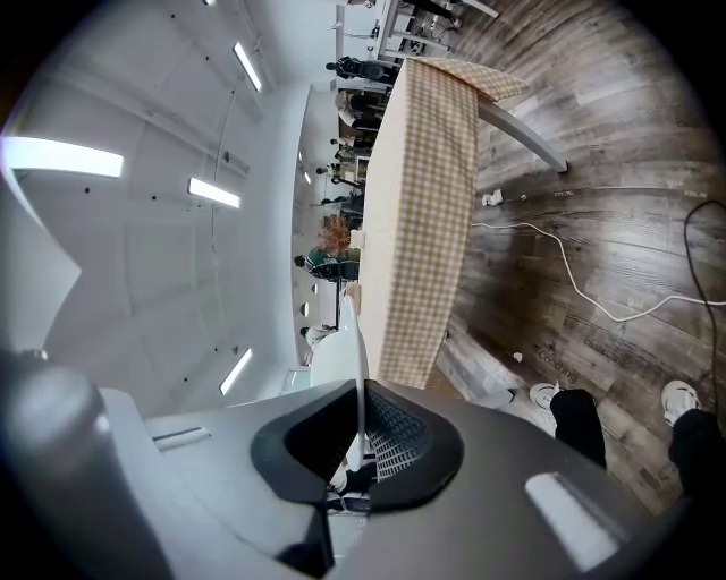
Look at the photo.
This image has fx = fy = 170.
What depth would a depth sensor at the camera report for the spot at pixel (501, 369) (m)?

0.73

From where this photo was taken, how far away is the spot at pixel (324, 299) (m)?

6.69

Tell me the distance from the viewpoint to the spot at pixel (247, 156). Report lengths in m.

3.00

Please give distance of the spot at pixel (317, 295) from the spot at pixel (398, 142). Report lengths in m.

6.63

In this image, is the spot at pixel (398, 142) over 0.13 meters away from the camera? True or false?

True.

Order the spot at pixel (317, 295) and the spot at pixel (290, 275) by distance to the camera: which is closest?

spot at pixel (290, 275)

